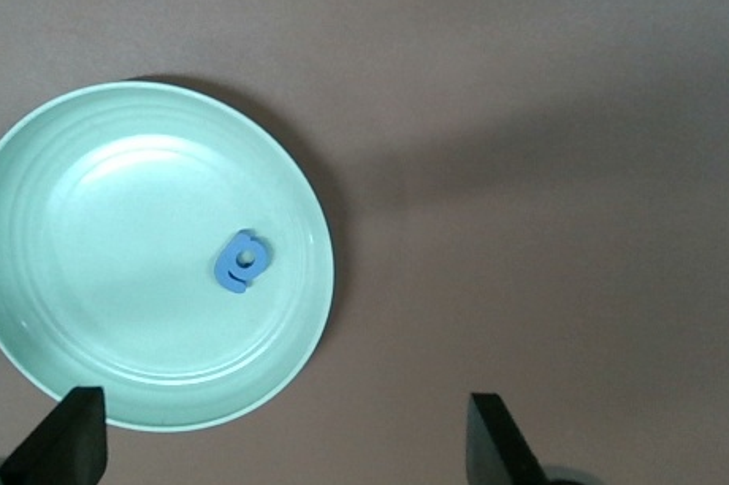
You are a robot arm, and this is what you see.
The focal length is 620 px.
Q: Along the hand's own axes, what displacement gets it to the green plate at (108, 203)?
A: 0.112 m to the left, 0.039 m up, 0.183 m forward
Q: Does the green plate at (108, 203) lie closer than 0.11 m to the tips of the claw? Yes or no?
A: no
